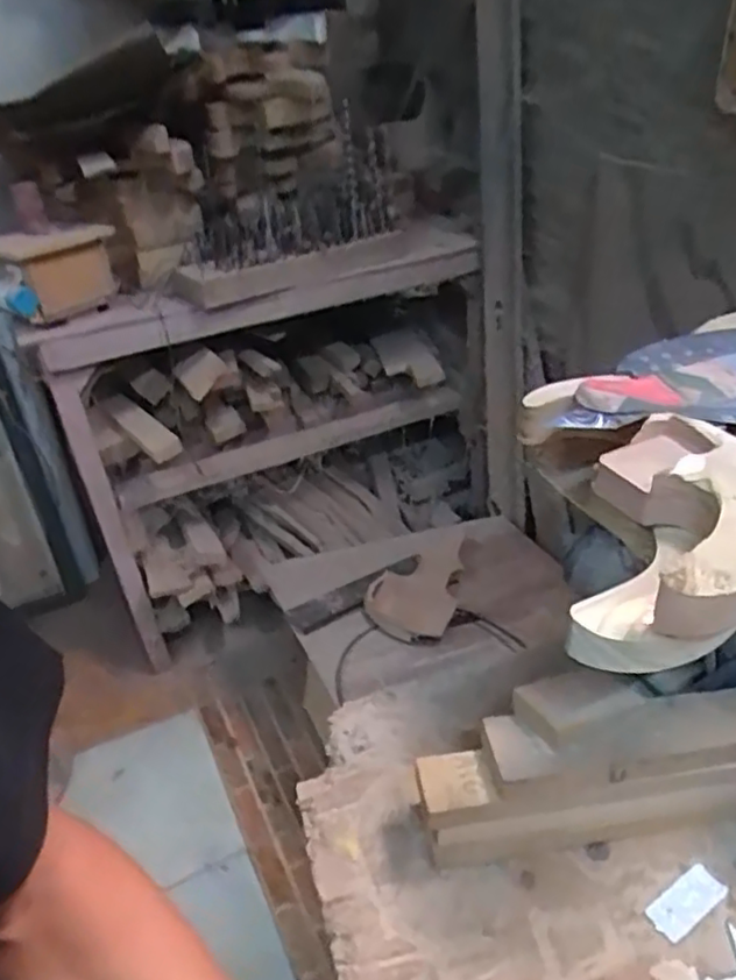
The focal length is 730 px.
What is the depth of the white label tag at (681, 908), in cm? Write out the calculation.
Opposite edges: (657, 931), (714, 877)
True size ≈ 6.9 cm
Size in pixels = sqrt((714 - 657)^2 + (931 - 877)^2) = 79 px
Distance = focal length * true size / size in pixels = 730 * 6.9 / 79 = 63.8 cm
